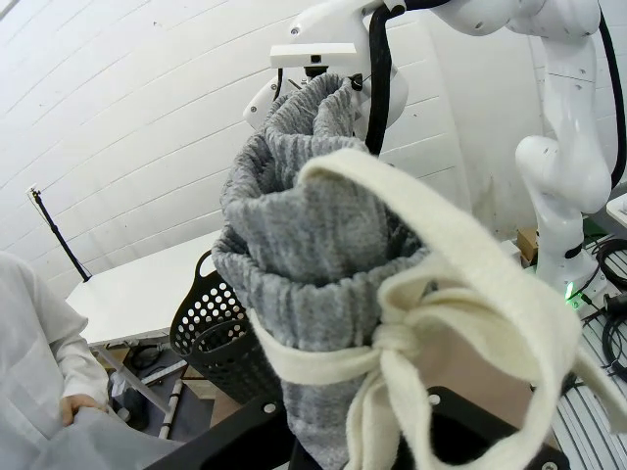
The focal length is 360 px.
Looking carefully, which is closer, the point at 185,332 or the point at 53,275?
the point at 185,332

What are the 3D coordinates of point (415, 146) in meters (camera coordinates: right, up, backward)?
(0.483, 0.438, -1.576)

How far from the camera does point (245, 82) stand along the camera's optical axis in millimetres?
1450

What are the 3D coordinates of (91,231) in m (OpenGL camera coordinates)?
(-1.272, 0.047, -1.765)

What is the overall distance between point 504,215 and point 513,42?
0.928 meters

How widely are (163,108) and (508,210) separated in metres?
1.848

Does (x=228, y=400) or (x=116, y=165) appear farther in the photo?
(x=116, y=165)

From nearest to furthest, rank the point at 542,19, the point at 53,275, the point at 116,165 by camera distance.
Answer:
1. the point at 542,19
2. the point at 116,165
3. the point at 53,275

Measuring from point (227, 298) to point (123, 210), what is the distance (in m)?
1.324

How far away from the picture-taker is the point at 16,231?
174.3cm

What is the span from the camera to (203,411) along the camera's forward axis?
182.7 centimetres

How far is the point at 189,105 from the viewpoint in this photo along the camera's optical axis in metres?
1.481

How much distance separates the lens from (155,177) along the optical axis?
5.345ft

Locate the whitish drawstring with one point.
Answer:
(431, 305)

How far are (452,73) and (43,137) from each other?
6.975 ft

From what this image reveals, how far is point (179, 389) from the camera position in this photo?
6.564ft

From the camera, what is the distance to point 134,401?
1.877 m

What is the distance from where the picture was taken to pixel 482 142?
1.564 m
